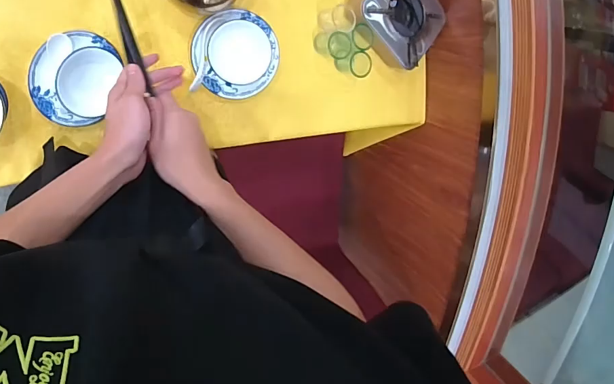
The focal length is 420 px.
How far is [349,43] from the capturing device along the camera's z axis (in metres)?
0.767

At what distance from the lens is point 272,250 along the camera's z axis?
18.05 inches

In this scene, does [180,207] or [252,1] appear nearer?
[180,207]

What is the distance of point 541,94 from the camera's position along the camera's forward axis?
2.293ft

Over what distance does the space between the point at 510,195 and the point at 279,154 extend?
69.8cm

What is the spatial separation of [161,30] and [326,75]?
32.5cm

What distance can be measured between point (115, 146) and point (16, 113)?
320 millimetres

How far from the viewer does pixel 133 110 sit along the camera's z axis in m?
0.421

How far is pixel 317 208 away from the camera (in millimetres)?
1281

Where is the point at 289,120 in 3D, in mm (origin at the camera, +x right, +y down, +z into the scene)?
(-30, -136, 794)

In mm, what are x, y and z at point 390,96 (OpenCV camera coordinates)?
(194, -207, 898)

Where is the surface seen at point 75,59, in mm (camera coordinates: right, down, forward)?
(-357, -221, 569)

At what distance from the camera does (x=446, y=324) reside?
3.218 feet

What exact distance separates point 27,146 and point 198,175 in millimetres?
376

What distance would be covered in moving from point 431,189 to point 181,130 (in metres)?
0.696

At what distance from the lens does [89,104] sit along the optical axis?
60.5cm

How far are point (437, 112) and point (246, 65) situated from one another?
49.7 centimetres

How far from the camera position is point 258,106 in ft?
2.536

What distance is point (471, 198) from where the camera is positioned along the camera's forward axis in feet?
2.881
